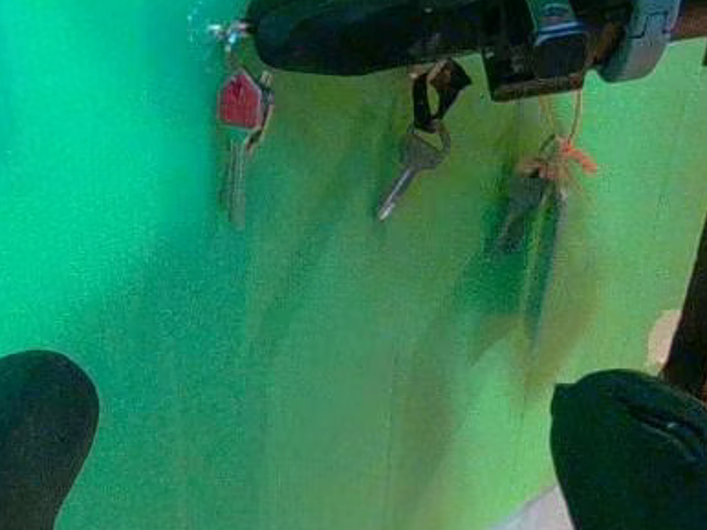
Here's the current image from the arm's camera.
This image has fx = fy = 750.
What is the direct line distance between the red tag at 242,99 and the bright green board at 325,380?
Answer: 13.1 cm
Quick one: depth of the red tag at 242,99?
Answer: 24.0 cm
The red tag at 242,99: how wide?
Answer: 1.5 cm
